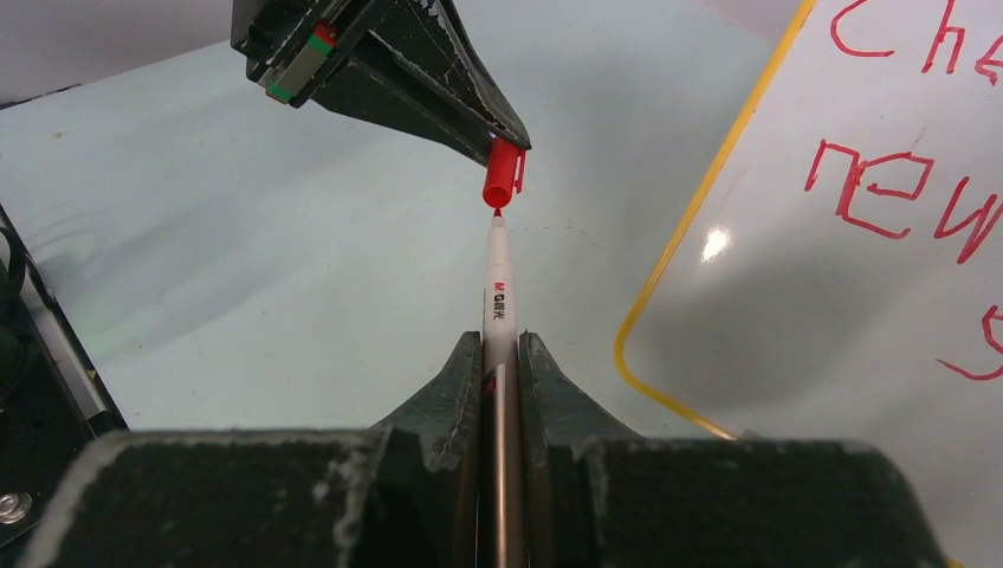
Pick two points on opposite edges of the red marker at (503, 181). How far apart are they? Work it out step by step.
True span ≈ 2.7 cm
Endpoints: (498, 208), (510, 144)
Span in the image = √((510 − 498)² + (208 − 144)²) = 65 px
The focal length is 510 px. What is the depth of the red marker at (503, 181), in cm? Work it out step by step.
Depth = focal length × true span / span in the image = 510 × 2.7 / 65 = 21.2 cm
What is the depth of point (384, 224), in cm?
38.0
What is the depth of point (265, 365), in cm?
30.9
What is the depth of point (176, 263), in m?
0.341
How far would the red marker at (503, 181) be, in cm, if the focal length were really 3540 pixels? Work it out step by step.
Depth = focal length × true span / span in the image = 3540 × 2.7 / 65 = 147.0 cm
